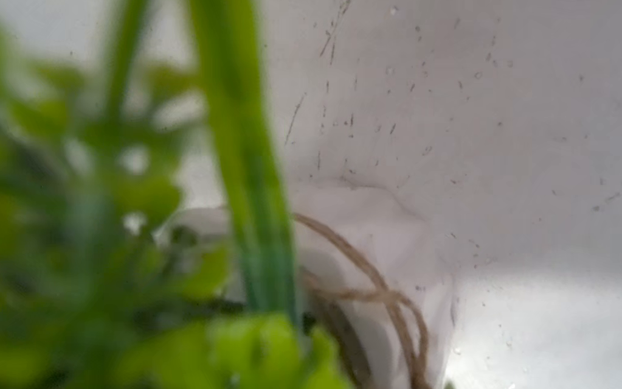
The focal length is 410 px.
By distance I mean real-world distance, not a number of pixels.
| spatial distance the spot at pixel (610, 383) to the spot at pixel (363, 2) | 16.4cm |
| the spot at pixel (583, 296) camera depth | 13.3cm |
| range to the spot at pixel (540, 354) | 14.1cm |
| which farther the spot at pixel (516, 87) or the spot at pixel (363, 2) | The spot at pixel (363, 2) |
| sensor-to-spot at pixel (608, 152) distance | 12.8cm |
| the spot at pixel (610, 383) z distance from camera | 13.1cm |
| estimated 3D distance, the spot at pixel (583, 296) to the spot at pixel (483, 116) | 7.2cm |
